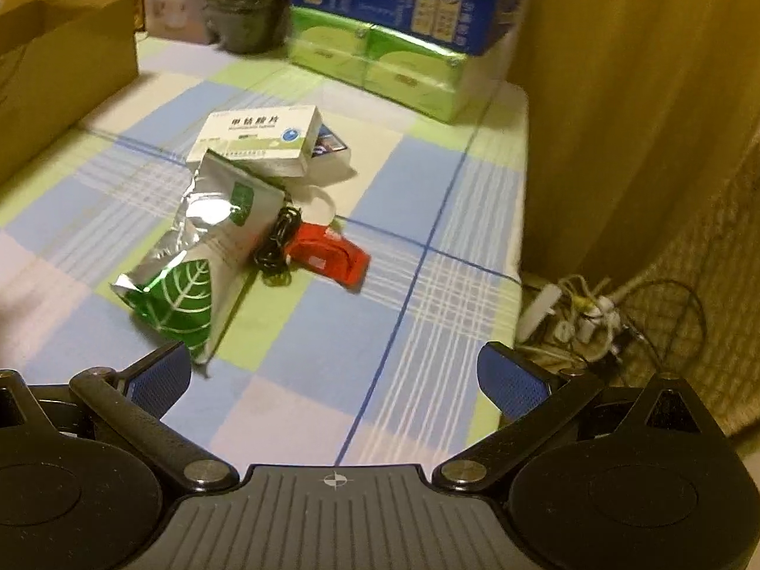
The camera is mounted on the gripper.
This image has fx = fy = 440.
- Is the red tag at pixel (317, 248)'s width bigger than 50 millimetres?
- Nope
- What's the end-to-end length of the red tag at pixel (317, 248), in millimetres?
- About 62 millimetres
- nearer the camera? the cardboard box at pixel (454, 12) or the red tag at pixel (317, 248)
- The red tag
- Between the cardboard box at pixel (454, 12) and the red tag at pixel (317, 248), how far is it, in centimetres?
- About 33.5 centimetres
